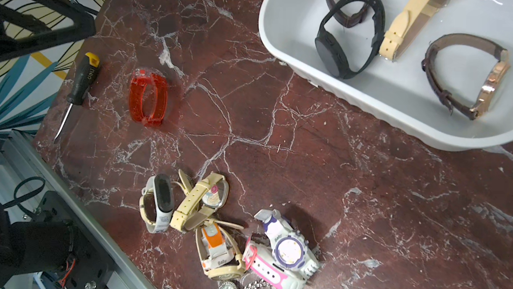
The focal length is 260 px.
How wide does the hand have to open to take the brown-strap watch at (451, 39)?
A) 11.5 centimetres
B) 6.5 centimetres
B)
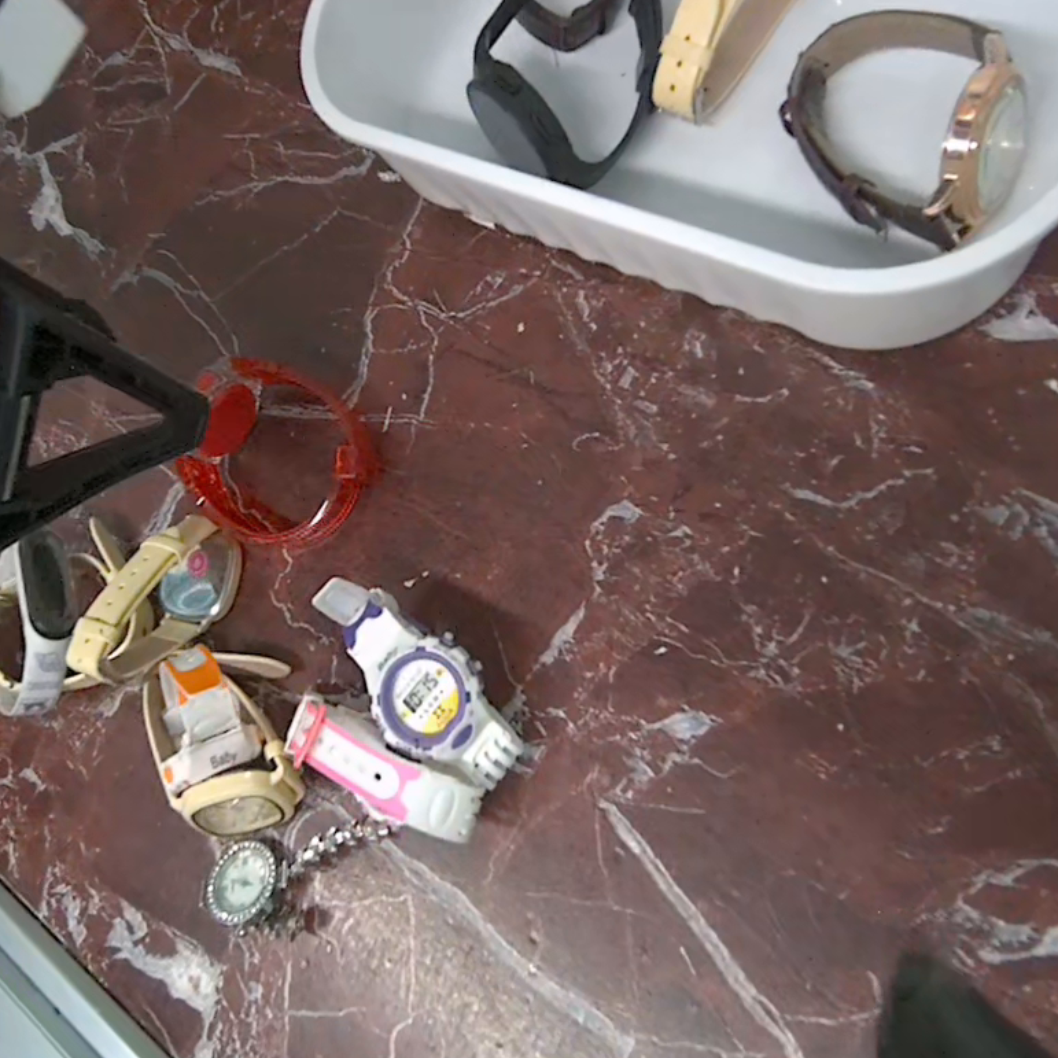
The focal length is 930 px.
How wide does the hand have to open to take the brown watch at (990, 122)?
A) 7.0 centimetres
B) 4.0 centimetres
A)
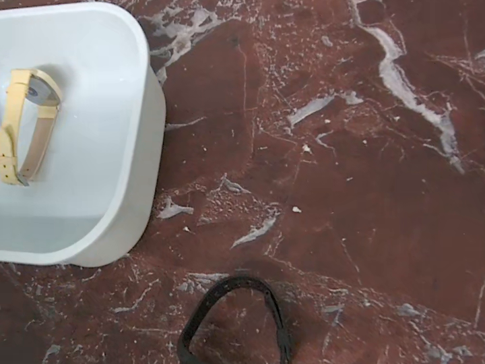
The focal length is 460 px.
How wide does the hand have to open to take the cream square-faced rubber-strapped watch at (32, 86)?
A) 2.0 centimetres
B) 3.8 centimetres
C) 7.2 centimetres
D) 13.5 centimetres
B)
